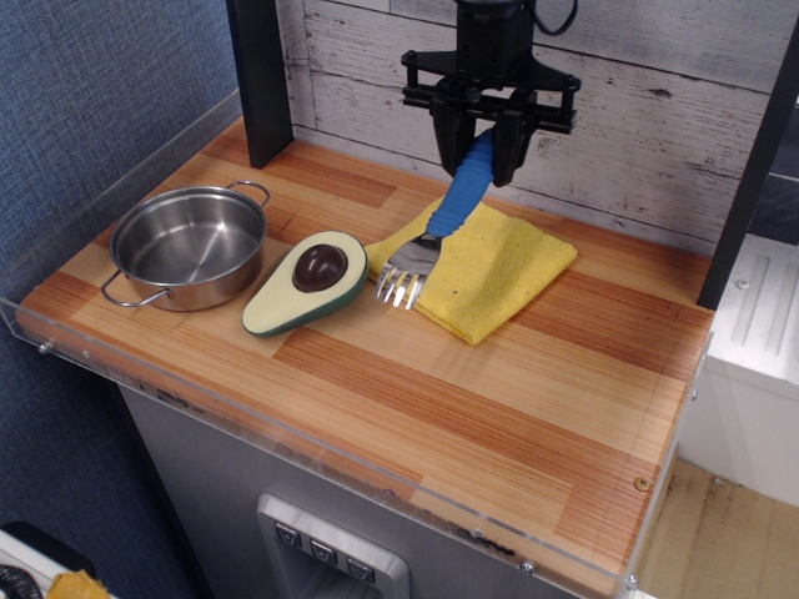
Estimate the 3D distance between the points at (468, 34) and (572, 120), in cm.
7.3
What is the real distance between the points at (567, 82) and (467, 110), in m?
0.060
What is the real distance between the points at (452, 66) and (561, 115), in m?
0.066
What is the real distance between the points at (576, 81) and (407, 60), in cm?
9.6
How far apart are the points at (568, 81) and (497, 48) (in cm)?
4.2
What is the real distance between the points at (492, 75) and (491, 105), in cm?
2.2
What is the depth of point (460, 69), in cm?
41.2
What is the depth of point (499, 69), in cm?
40.2
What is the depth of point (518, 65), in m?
0.418
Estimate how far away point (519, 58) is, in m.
0.416
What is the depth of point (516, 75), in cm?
41.1
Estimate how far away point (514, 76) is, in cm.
41.0
